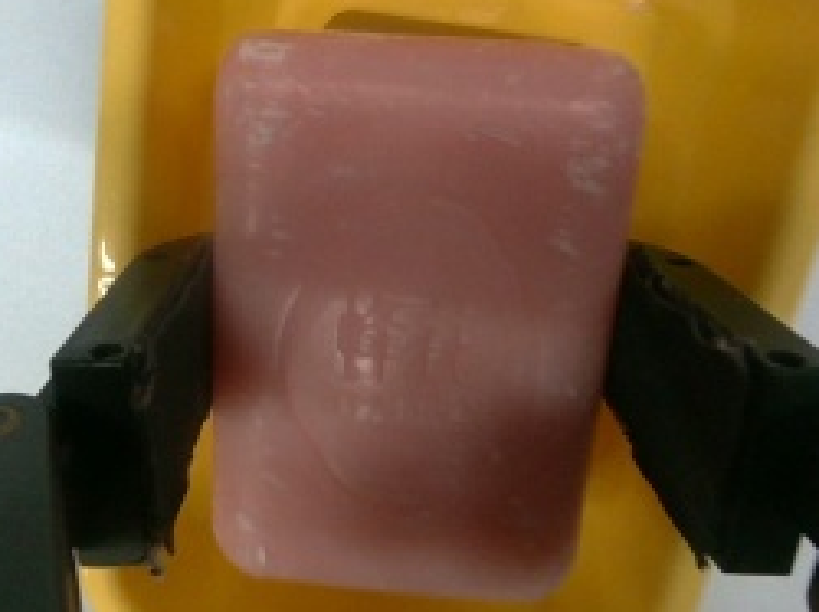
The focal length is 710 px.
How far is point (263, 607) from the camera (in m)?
0.12
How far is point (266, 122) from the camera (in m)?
0.07
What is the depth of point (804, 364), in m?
0.06
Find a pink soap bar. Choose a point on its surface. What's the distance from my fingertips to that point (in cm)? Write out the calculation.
Where the fingertips would meet: pixel (392, 299), depth ≈ 11.2 cm
Pink soap bar: pixel (427, 155), depth ≈ 7.2 cm
Forward = object depth − fingertip depth = 7.2 − 11.2 = -4.0 cm
Right of the fingertips ≈ 0.0 cm
Down from the fingertips ≈ -1.7 cm
Distance = √(forward² + right² + down²) = √((-4.0)² + 0.0² + (-1.7)²) = 4.3 cm
